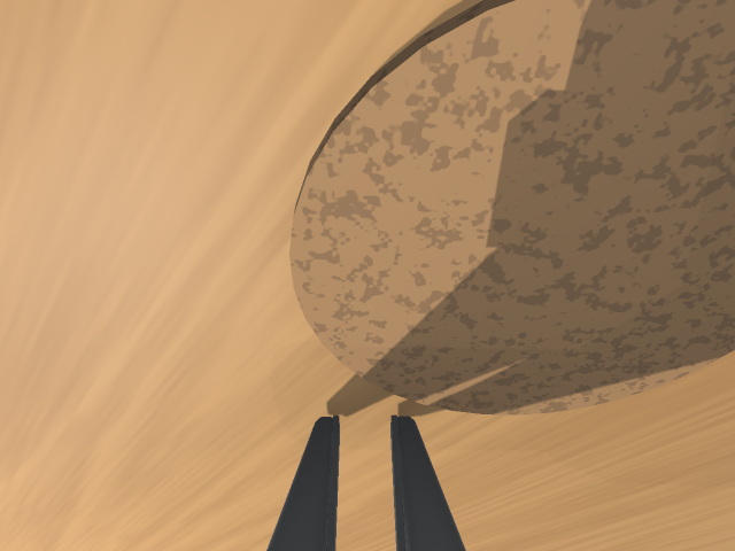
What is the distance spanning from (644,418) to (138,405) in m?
0.130

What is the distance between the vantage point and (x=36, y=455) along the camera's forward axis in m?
0.143

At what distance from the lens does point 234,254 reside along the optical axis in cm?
8.8

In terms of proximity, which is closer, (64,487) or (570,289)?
(570,289)

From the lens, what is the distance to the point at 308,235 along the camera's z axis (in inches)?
3.12

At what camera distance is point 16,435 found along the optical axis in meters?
0.135

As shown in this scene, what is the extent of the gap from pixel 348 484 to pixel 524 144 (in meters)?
0.126

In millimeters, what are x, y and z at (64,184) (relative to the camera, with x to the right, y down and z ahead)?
(-49, -15, 78)

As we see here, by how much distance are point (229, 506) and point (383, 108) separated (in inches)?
6.11

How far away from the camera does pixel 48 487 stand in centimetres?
15.9

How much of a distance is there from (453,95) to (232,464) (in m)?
0.127

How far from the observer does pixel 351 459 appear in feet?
0.469

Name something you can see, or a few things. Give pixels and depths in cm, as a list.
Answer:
- coaster [531, 208]: 7.5 cm

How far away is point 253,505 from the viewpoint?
0.168 metres

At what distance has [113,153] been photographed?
0.074 m

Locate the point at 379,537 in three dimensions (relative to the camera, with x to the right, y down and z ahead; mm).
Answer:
(5, 102, 189)

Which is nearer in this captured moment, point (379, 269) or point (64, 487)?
point (379, 269)
